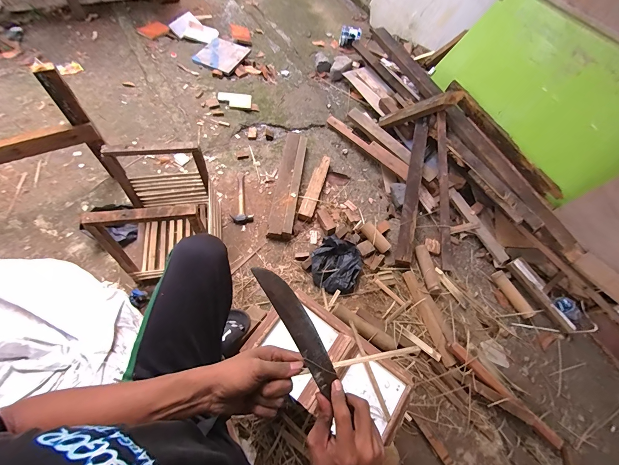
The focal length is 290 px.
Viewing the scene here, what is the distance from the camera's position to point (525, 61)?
4.367 ft

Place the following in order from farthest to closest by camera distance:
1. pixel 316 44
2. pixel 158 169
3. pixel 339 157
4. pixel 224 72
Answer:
pixel 316 44
pixel 224 72
pixel 339 157
pixel 158 169

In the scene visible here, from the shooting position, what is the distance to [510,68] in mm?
1372

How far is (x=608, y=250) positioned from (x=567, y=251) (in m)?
0.18

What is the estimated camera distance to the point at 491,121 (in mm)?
1334

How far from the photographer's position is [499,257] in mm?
1154

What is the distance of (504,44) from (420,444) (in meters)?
1.73

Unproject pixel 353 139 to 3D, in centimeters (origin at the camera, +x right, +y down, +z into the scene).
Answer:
(21.4, -45.4, 139.4)

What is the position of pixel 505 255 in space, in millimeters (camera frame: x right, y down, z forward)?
(785, 93, 1141)

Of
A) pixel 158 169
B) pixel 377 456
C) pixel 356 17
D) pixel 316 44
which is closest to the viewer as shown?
pixel 377 456

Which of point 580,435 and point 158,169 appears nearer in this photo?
point 580,435

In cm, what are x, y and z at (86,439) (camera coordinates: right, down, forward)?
(-17.1, 15.9, 21.9)

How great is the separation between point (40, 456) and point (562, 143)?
68.34 inches

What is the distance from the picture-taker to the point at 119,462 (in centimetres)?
21.7

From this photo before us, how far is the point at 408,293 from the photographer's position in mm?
1076

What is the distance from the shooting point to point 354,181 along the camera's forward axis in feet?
4.39

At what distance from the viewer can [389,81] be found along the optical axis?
61.28 inches

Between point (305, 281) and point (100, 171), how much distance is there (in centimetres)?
99.8

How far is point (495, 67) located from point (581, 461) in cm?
161.3

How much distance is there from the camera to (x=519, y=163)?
1.28m

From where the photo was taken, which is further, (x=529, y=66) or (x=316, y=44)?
(x=316, y=44)

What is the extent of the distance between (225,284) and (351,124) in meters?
1.23

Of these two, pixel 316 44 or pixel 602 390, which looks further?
pixel 316 44
